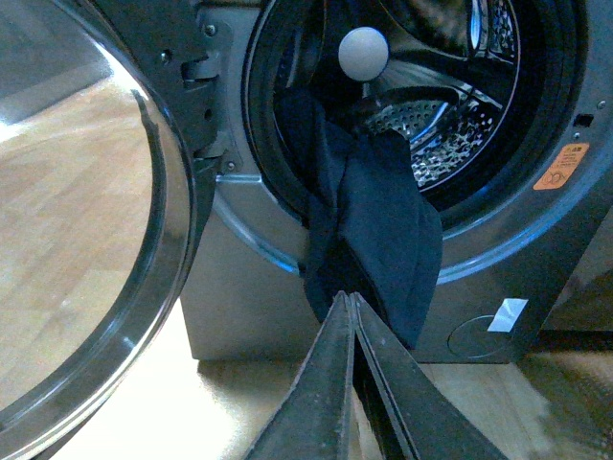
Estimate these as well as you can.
Please tell me the depth of the point at (579, 169) as seen from the camera. 46.9 cm.
does the camera sit more than 2.9 cm from the point at (310, 379)
(Y/N) Y.
What distance is the point at (596, 15) from the camera at? 37.2 cm.
Can you tell me which is farther away, the point at (498, 153) or the point at (253, 65)? The point at (498, 153).
